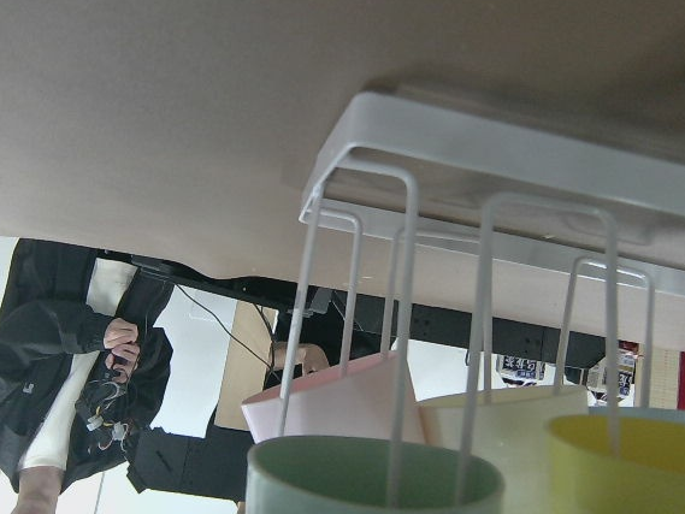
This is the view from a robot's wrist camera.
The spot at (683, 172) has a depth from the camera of 6.2 inches.
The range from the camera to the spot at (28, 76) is 6.9 inches.
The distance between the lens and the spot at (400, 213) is 10.8 inches.
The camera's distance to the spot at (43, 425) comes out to 56.7 inches.
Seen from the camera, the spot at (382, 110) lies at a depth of 5.6 inches.
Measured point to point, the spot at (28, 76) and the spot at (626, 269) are 10.7 inches apart.
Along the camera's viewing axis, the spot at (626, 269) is 11.1 inches out.
